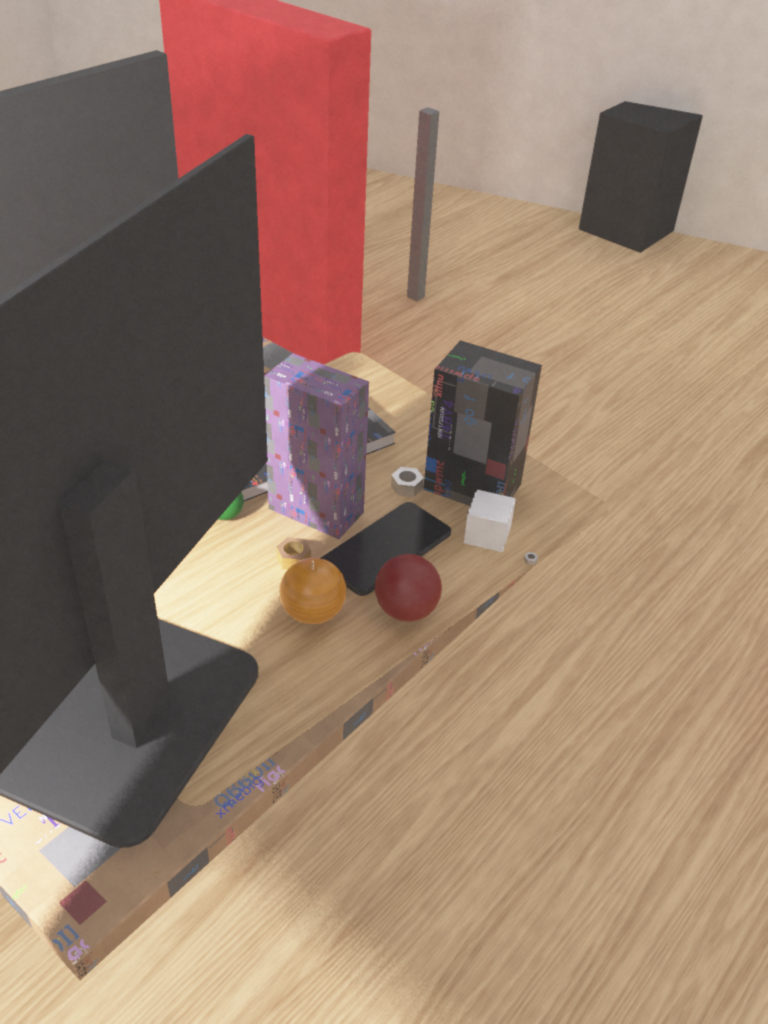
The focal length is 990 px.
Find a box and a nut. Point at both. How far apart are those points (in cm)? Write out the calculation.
Box: pixel (479, 422), depth ≈ 105.7 cm
Nut: pixel (407, 481), depth ≈ 116.2 cm
Offset across the image ≈ 9.5 cm
Depth offset = 116.2 - 105.7 = 10.5 cm
Distance = √(offset across the image² + depth offset²) = √(9.5² + 10.5²) = 14.2 cm
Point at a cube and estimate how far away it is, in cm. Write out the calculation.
Pixel: (489, 520)
Opposite edges: (483, 547), (495, 494)
Size in pixels = √((495 - 483)² + (547 - 494)²) = 54 px
True size ≈ 6.0 cm
Depth = focal length · true size / size in pixels = 990 · 6.0 / 54 = 110.0 cm
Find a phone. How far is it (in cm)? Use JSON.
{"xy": [386, 544], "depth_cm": 106.9}
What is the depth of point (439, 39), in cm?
370.5
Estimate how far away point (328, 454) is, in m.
1.01
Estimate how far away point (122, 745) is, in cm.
86.0
